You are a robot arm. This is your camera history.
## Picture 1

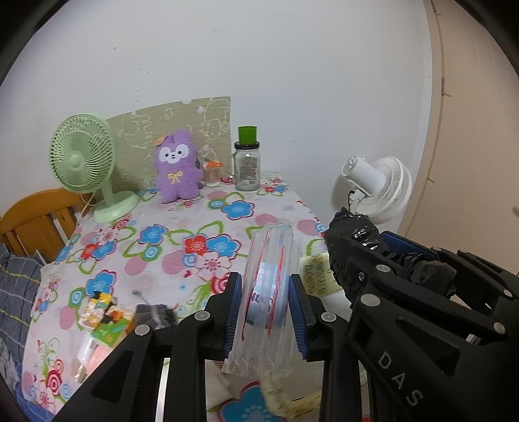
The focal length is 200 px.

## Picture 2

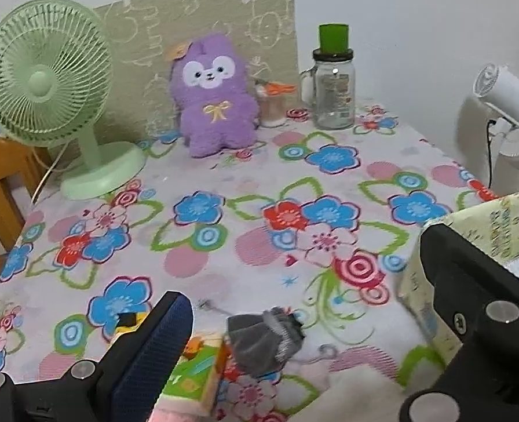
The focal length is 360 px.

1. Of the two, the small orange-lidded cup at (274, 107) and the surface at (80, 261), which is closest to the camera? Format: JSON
{"value": "surface at (80, 261)"}
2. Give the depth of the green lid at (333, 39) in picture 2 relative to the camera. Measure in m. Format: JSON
{"value_m": 0.544}
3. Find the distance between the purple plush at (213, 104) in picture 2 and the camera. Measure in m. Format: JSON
{"value_m": 0.577}
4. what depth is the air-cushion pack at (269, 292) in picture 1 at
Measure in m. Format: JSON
{"value_m": 0.113}
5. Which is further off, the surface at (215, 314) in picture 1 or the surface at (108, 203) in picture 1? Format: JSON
{"value": "surface at (108, 203) in picture 1"}
